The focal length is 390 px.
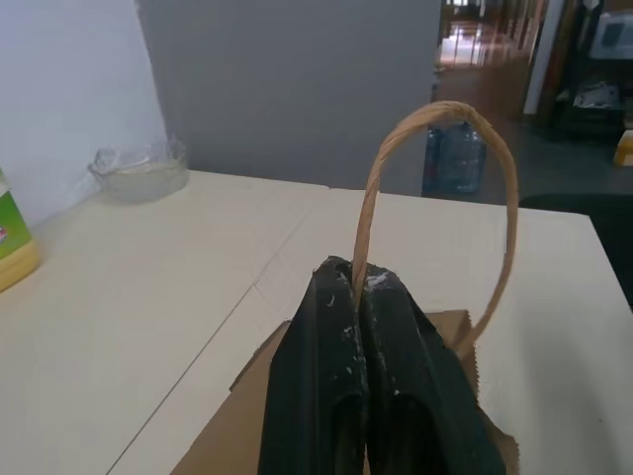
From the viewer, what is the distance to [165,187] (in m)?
0.668

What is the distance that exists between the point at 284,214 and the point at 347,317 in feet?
1.753

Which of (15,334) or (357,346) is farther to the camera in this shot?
(15,334)

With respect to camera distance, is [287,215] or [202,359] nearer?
[202,359]

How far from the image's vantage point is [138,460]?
28.8cm

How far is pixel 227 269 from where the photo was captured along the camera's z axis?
19.14 inches

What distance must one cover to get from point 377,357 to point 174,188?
684 mm

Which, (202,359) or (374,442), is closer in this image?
(374,442)

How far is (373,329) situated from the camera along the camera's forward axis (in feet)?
0.218

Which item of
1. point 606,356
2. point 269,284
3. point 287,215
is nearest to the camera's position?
point 606,356

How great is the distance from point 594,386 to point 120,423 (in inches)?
15.46

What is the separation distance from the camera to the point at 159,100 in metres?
0.796

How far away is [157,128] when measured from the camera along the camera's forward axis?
2.651ft

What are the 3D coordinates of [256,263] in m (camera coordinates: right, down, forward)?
(-0.075, 0.032, 0.495)

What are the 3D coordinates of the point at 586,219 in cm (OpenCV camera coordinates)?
(36.5, -2.6, 52.2)

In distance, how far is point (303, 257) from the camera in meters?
0.499

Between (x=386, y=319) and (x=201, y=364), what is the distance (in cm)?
33.5

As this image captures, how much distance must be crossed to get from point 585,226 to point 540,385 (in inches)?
11.19

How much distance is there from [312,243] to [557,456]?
1.118ft

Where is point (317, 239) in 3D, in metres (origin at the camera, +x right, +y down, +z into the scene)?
(0.002, 0.002, 0.530)

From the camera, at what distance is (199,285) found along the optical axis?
0.463 m

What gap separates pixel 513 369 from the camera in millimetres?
337

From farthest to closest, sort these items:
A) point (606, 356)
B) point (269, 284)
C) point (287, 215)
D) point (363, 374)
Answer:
point (287, 215) > point (269, 284) > point (606, 356) > point (363, 374)
